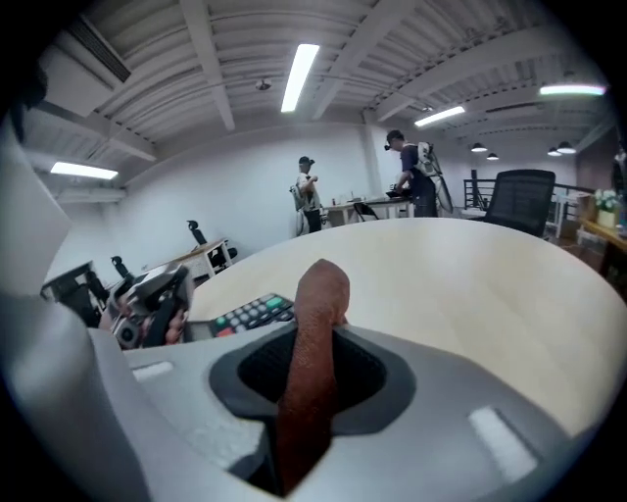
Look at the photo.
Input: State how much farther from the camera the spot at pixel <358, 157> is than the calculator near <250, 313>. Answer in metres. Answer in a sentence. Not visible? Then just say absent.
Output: Compared with the calculator near <250, 313>, the spot at pixel <358, 157> is farther from the lens by 2.98 meters.
